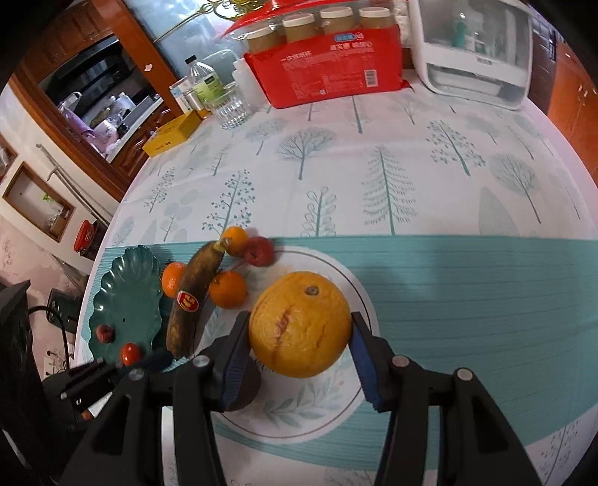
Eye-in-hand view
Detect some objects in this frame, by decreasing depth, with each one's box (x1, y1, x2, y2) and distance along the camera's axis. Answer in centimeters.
1. yellow box: [143, 111, 201, 156]; 46.8 cm
2. green labeled plastic bottle: [185, 55, 225, 103]; 42.4 cm
3. clear glass cup: [204, 83, 252, 129]; 40.5 cm
4. green scalloped plate: [89, 245, 163, 363]; 29.2 cm
5. red apple: [243, 236, 274, 267]; 22.8 cm
6. brown banana: [166, 239, 229, 359]; 21.6 cm

